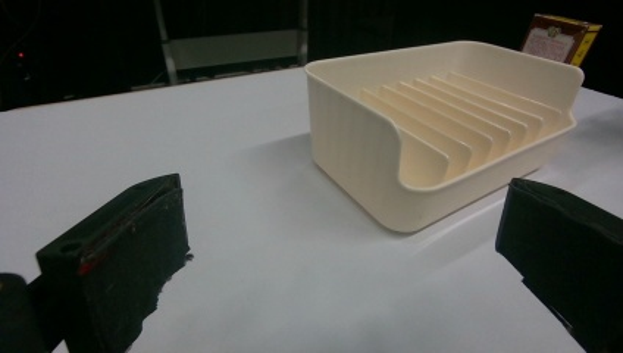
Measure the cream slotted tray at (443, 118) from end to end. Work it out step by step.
Real size ≈ 24.4 cm
Opposite edges: (314, 153), (571, 117)
Apparent size = √((571 - 314)² + (153 - 117)²) = 260 px
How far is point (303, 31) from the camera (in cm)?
179.2
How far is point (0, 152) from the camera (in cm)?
31.3
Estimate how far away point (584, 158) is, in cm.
34.3
